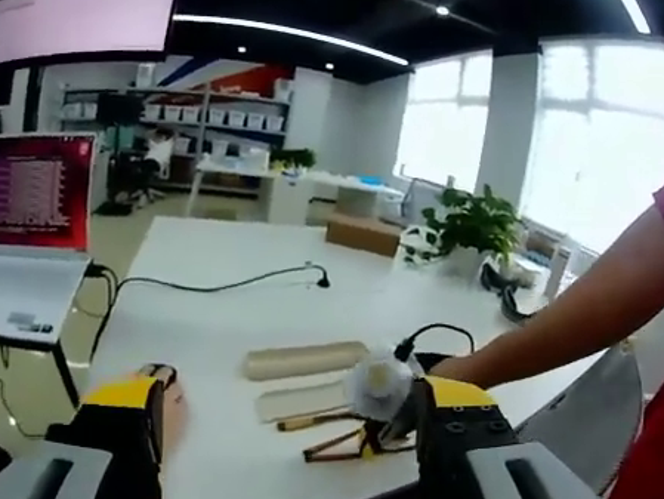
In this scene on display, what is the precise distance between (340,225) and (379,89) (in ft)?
17.800

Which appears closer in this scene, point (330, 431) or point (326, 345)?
point (330, 431)

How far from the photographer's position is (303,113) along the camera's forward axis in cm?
593.9

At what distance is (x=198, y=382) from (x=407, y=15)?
14.292 ft

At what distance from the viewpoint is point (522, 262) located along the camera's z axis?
1.256 metres

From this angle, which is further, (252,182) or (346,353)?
(252,182)

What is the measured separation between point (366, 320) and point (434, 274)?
1.697 feet

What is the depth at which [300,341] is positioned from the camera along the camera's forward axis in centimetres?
61.3

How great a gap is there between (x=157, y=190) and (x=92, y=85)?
288.5 centimetres

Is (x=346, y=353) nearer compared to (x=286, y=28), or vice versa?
(x=346, y=353)

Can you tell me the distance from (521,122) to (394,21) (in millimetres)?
2201

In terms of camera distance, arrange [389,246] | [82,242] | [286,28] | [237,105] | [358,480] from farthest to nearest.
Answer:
[237,105]
[286,28]
[389,246]
[82,242]
[358,480]

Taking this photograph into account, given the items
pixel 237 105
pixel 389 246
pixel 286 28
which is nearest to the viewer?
pixel 389 246

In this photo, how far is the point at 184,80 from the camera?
5.133 meters

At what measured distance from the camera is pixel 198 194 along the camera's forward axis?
5073 mm

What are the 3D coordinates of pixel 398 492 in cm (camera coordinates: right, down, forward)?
(9.8, 32.4, 32.0)

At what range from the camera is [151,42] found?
35.6 centimetres

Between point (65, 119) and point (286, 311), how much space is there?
22.404ft

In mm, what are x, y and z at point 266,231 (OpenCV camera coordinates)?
(-266, -72, 1263)

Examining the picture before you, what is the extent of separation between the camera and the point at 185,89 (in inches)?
197.05

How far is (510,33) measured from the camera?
2.522 m

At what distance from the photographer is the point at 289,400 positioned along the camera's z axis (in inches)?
17.77

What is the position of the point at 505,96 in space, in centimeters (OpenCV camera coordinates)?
(200.1, -167.8, 284.1)
